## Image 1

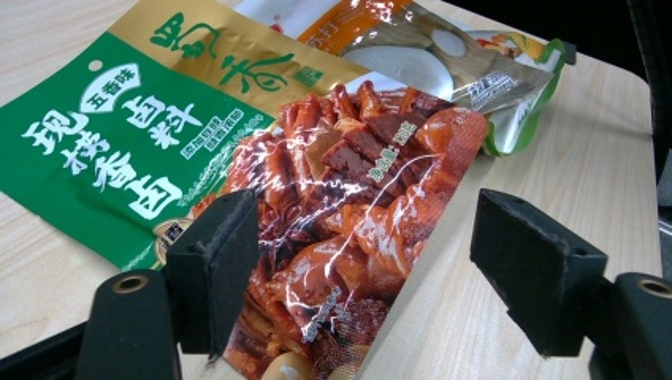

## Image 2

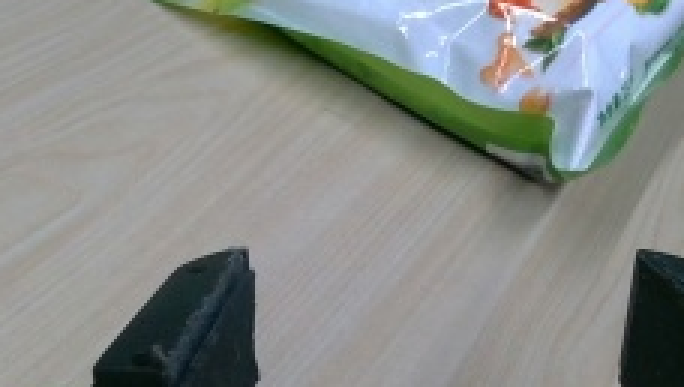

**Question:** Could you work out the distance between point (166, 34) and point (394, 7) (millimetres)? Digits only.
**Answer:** 95

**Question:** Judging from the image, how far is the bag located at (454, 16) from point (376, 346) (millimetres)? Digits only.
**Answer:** 129

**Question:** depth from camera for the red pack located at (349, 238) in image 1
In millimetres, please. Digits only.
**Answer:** 153

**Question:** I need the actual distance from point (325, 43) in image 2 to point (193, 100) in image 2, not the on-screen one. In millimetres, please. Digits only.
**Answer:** 54

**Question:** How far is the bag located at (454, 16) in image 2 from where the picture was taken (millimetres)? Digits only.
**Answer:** 243

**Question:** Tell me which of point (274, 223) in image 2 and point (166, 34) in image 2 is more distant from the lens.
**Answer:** point (166, 34) in image 2

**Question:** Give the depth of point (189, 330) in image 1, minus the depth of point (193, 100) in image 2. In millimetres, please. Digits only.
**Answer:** -180

